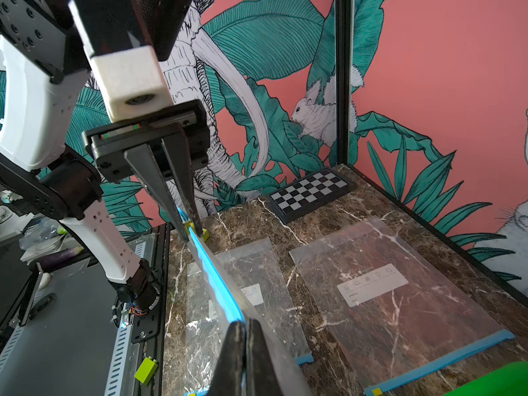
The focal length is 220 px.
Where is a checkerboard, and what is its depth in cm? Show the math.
Pixel: (322, 186)
Edges: (273, 211), (341, 177)
Span in the image = √((341 − 273)² + (211 − 177)²) = 76 px
True span ≈ 24.7 cm
Depth = focal length × true span ÷ span in the image = 220 × 24.7 ÷ 76 = 71.5 cm
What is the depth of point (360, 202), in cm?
67.7
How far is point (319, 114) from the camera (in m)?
0.77
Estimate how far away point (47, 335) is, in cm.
63.5
